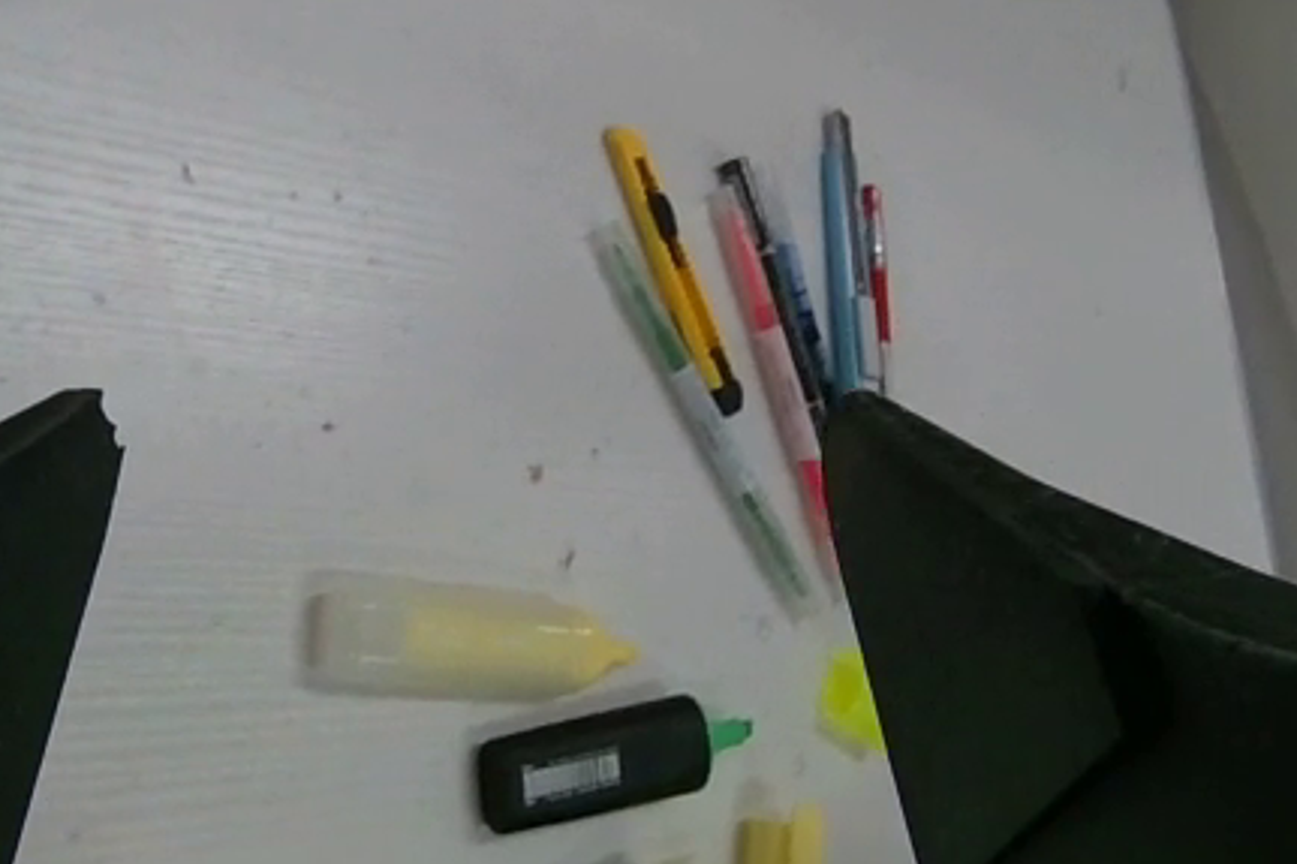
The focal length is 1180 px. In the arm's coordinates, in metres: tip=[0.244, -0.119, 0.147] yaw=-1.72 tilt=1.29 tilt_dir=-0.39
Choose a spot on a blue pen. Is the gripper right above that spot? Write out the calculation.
Blue pen: at (841, 206)
Going straight down, the gripper lands at: (73, 522)
Offset right in the picture: about 0.286 m
Offset up in the picture: about 0.142 m
Picture right, in the arm's axes = (cos(yaw), sin(yaw)) = (cos(-1.72), sin(-1.72)) = (-0.149, -0.989)
Picture up, in the arm's axes = (-sin(yaw), cos(yaw)) = (0.989, -0.149)
Move = offset right * picture right + offset up * picture up = 0.286 * (-0.149, -0.989) + 0.142 * (0.989, -0.149) = (0.098, -0.304) m
Goal = tip + move = (0.244, -0.119) + (0.098, -0.304) = (0.342, -0.423) m
Distance to move = sqrt(0.098^2 + (-0.304)^2) = 0.319 m
Lined up (within 0.02 m)? 0.319 >= 0.02, so no
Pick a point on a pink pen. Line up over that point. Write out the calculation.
Pink pen: at (732, 224)
Going straight down, the gripper lands at: (73, 522)
Offset right in the picture: about 0.221 m
Offset up in the picture: about 0.119 m
Picture right, in the arm's axes = (cos(yaw), sin(yaw)) = (cos(-1.72), sin(-1.72)) = (-0.149, -0.989)
Picture up, in the arm's axes = (-sin(yaw), cos(yaw)) = (0.989, -0.149)
Move = offset right * picture right + offset up * picture up = 0.221 * (-0.149, -0.989) + 0.119 * (0.989, -0.149) = (0.085, -0.236) m
Goal = tip + move = (0.244, -0.119) + (0.085, -0.236) = (0.329, -0.355) m
Distance to move = sqrt(0.085^2 + (-0.236)^2) = 0.251 m
Lined up before the move (within 0.02 m)? 0.251 >= 0.02, so no
